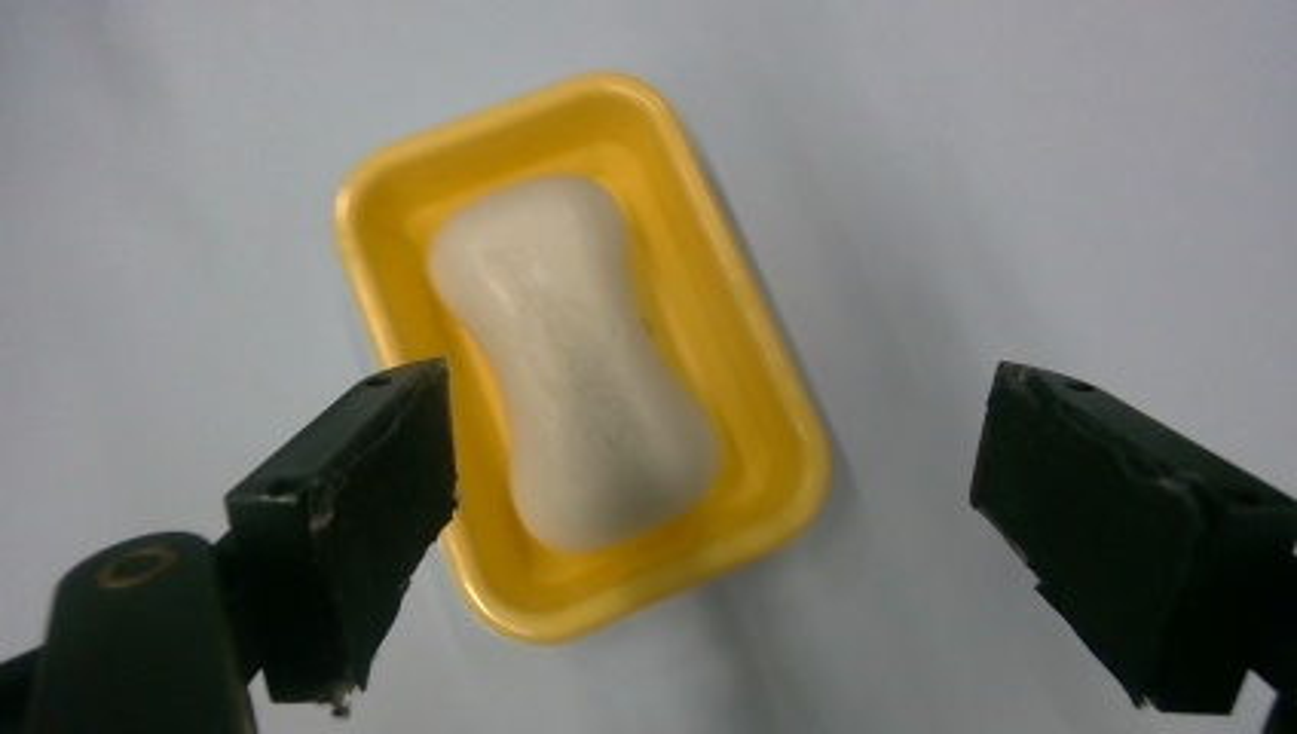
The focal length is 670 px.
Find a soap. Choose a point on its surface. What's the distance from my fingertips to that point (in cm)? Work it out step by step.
Where the fingertips would meet: pixel (700, 405), depth ≈ 11.2 cm
Soap: pixel (582, 380), depth ≈ 15.4 cm
Ahead = object depth − fingertip depth = 15.4 − 11.2 = 4.2 cm
Right of the fingertips ≈ -2.4 cm
Down from the fingertips ≈ -0.3 cm
Straight-line distance = √(ahead² + right² + down²) = √(4.2² + (-2.4)² + (-0.3)²) = 4.8 cm
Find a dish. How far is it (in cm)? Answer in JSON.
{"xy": [766, 414], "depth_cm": 17.0}
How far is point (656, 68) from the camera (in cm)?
21.3
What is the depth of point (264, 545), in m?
0.062
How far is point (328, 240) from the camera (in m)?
0.201
